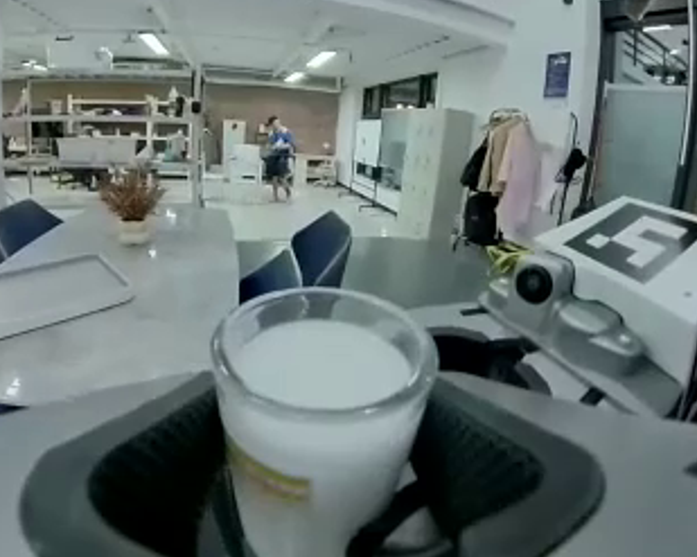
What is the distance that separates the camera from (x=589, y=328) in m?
0.13

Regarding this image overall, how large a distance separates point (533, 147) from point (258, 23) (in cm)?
371.1

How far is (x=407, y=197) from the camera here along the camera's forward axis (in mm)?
4748

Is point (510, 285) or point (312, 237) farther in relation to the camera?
point (312, 237)

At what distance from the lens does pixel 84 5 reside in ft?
8.34

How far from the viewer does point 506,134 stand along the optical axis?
2845 millimetres

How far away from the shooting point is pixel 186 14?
312.1 centimetres

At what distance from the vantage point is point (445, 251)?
402.7 cm

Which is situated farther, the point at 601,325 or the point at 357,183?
the point at 357,183

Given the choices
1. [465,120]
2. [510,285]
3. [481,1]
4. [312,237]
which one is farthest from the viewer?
[465,120]

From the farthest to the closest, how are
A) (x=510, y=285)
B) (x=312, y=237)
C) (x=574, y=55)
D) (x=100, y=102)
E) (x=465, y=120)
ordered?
1. (x=100, y=102)
2. (x=465, y=120)
3. (x=574, y=55)
4. (x=312, y=237)
5. (x=510, y=285)

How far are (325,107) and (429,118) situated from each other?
2.46 metres

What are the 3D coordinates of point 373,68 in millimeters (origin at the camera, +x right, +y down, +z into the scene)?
(482, -3548, 5074)

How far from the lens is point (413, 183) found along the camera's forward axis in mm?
4550

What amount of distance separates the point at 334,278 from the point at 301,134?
17.868 ft

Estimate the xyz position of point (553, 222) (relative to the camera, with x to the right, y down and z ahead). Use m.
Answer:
(1.931, -0.465, 2.932)

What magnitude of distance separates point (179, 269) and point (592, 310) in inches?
35.08

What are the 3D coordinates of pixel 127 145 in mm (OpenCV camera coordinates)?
(-1976, -1129, 2494)

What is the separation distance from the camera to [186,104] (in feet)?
8.21

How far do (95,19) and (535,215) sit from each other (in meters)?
5.97

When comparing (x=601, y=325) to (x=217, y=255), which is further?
(x=217, y=255)

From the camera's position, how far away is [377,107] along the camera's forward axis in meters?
5.35

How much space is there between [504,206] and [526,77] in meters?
1.43
